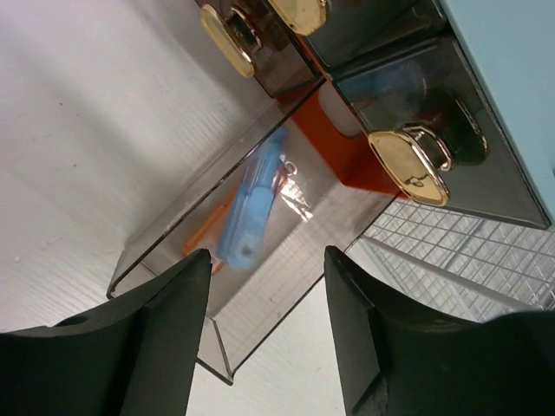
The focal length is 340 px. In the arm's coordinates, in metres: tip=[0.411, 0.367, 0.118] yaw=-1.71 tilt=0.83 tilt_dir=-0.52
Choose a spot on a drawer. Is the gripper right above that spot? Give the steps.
Drawer: at (436, 136)
Where the gripper would land: (227, 228)
Error right in the picture ≈ 0.053 m
Error up in the picture ≈ 0.049 m
Picture right, in the arm's axes = (cos(yaw), sin(yaw)) = (cos(-1.71), sin(-1.71)) = (-0.139, -0.990)
Picture up, in the arm's axes = (-sin(yaw), cos(yaw)) = (0.990, -0.139)
Move = error right * picture right + error up * picture up = 0.053 * (-0.139, -0.990) + 0.049 * (0.990, -0.139) = (0.041, -0.059) m
Target = tip + move = (0.411, 0.367) + (0.041, -0.059) = (0.452, 0.308) m
Length of the move = sqrt(0.041^2 + (-0.059)^2) = 0.072 m
Lined up (within 0.02 m)? 0.072 >= 0.02, so no
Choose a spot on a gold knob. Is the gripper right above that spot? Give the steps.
Gold knob: at (234, 35)
Where the gripper would land: (227, 228)
Error right in the picture ≈ -0.004 m
Error up in the picture ≈ 0.101 m
Picture right, in the arm's axes = (cos(yaw), sin(yaw)) = (cos(-1.71), sin(-1.71)) = (-0.139, -0.990)
Picture up, in the arm's axes = (-sin(yaw), cos(yaw)) = (0.990, -0.139)
Move = error right * picture right + error up * picture up = -0.004 * (-0.139, -0.990) + 0.101 * (0.990, -0.139) = (0.101, -0.010) m
Target = tip + move = (0.411, 0.367) + (0.101, -0.010) = (0.512, 0.357) m
Length of the move = sqrt(0.101^2 + (-0.010)^2) = 0.101 m
Lined up (within 0.02 m)? 0.101 >= 0.02, so no
